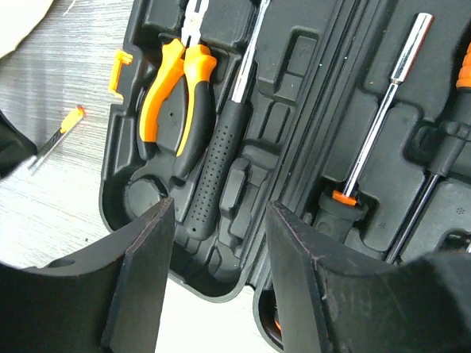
Pulling the black-and-orange screwdriver @ [461, 129] to centre it in the picture: is the leading edge its right or left side?

Left

Would tapping the black-and-orange screwdriver @ [461, 129] from the left move it closer to the middle of the image?

No

